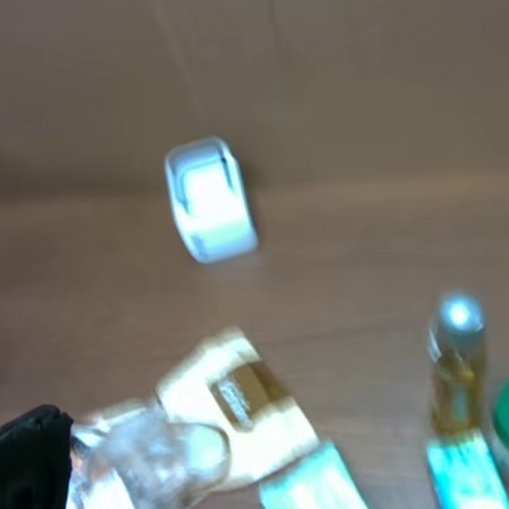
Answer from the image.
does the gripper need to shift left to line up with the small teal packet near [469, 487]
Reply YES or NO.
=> NO.
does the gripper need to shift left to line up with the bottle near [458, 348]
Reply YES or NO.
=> NO.
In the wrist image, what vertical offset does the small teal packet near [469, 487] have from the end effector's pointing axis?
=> Down: 25.0 cm.
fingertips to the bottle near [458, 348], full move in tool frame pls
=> Right: 9.1 cm, down: 13.0 cm and forward: 21.2 cm.
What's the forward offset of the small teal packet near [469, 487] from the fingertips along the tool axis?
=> 19.7 cm.
